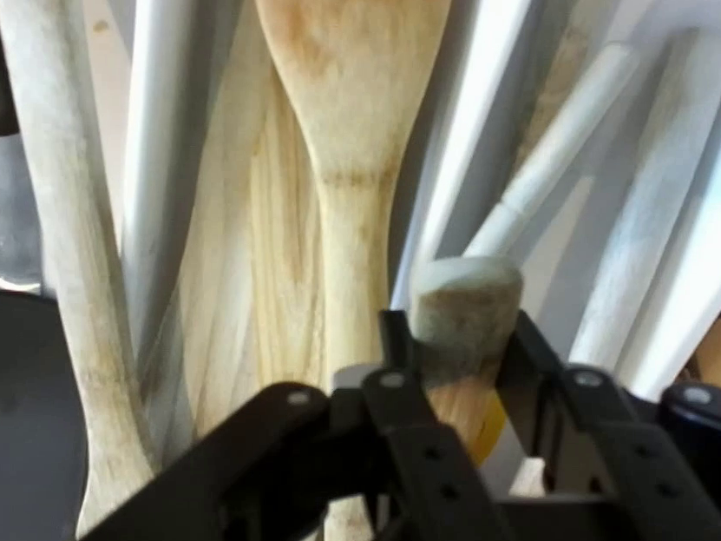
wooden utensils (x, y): <363, 83>
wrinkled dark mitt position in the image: no wrinkled dark mitt in view
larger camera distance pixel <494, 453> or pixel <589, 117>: pixel <494, 453>
